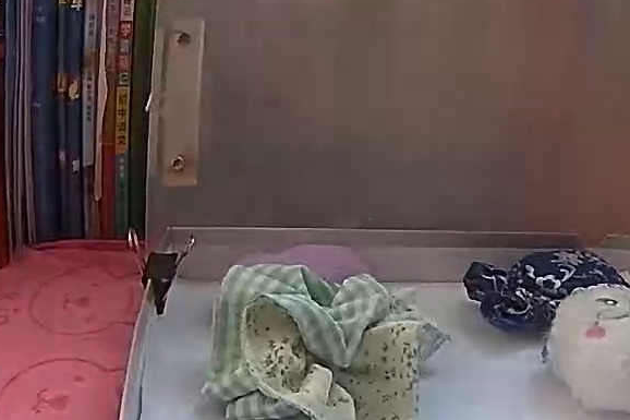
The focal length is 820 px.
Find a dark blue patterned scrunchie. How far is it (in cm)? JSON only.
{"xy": [535, 283], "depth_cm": 44.9}
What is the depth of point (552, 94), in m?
0.509
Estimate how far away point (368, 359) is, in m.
0.363
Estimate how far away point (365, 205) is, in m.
0.495
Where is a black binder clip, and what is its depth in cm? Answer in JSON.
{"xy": [164, 271], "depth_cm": 39.9}
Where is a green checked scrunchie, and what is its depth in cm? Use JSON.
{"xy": [319, 354], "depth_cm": 34.1}
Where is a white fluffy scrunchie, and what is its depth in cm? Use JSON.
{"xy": [624, 345], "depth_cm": 38.0}
